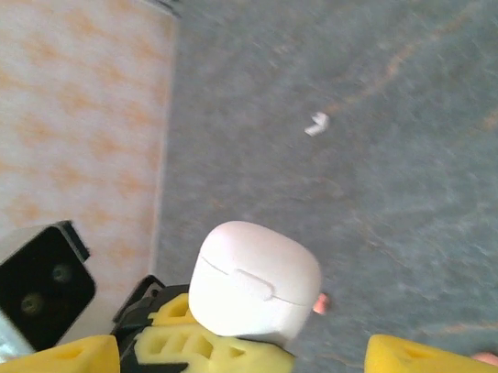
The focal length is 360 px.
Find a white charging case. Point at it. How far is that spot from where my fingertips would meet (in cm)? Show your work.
Where the fingertips would meet: pixel (242, 351), depth ≈ 9.3 cm
White charging case: pixel (254, 288), depth ≈ 11.9 cm
Forward = object depth - fingertip depth = 11.9 - 9.3 = 2.6 cm
Right of the fingertips ≈ 0.4 cm
Down from the fingertips ≈ -1.2 cm
Distance = sqrt(forward^2 + right^2 + down^2) = sqrt(2.6^2 + 0.4^2 + (-1.2)^2) = 2.9 cm
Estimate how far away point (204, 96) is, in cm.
61.1
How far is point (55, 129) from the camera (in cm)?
65.0
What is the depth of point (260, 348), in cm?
12.2
